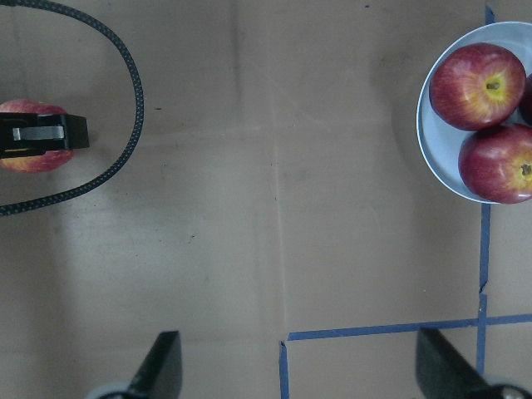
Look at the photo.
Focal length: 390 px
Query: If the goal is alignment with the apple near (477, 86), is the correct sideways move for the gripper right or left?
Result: Right.
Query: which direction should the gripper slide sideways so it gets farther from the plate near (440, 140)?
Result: Left.
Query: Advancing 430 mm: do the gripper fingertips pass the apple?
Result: Yep.
